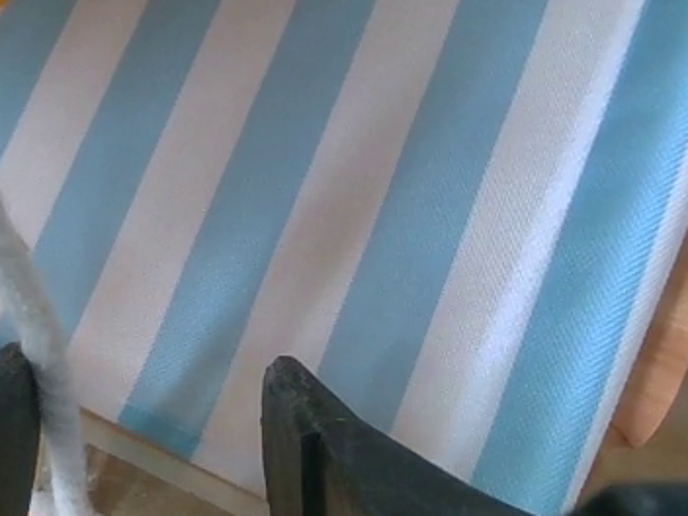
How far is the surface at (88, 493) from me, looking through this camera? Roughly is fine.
Approx. 16 centimeters
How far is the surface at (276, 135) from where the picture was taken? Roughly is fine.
Approx. 21 centimeters
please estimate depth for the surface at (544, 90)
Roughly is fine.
Approx. 20 centimeters
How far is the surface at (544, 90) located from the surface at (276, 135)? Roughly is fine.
Approx. 6 centimeters
